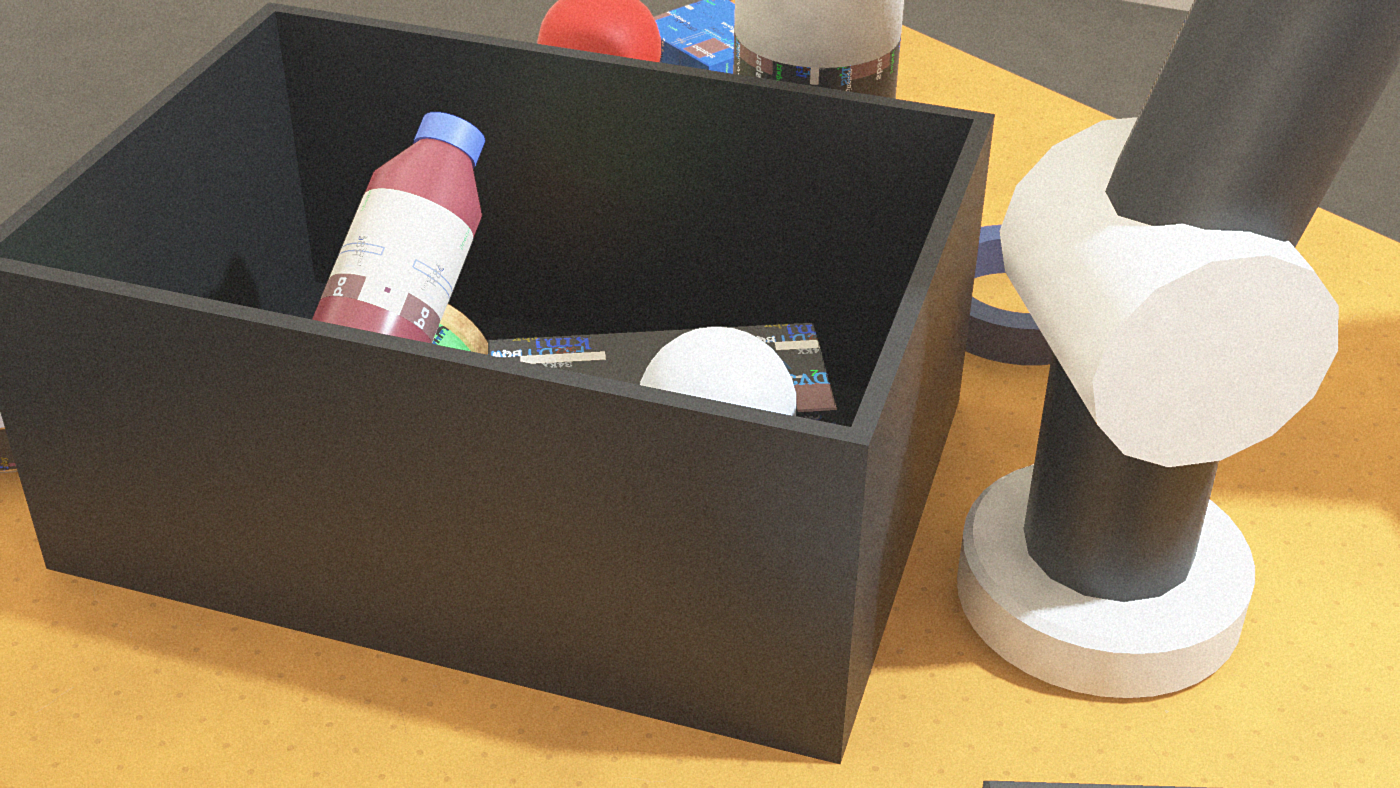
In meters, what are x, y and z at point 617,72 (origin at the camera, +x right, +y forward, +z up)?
(-0.041, 0.860, 0.158)

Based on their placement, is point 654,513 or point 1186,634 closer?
point 654,513

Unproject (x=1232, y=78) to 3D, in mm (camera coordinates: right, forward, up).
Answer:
(189, 620, 112)

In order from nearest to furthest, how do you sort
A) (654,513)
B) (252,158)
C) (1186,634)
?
1. (654,513)
2. (1186,634)
3. (252,158)

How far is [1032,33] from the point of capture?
3329mm

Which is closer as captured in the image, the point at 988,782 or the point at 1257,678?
the point at 988,782

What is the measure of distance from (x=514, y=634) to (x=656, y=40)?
0.532 m

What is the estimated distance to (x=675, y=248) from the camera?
91.1 cm

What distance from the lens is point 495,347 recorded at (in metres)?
0.803

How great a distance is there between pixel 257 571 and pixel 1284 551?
476mm

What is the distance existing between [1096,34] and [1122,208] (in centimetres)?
279.7

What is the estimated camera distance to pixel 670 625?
70.8cm

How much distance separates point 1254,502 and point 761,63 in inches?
13.03

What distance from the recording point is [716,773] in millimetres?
721

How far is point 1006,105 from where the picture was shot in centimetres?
118.6

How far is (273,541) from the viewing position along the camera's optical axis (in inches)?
29.64

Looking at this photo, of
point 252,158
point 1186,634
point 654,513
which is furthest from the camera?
point 252,158

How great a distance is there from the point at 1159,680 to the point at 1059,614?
5.1cm

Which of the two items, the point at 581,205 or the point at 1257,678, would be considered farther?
the point at 581,205

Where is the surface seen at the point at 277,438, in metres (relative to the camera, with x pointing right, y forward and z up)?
(-0.172, 0.714, -0.018)

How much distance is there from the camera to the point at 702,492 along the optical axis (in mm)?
660

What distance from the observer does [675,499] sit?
666 mm

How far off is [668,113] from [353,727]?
1.092ft
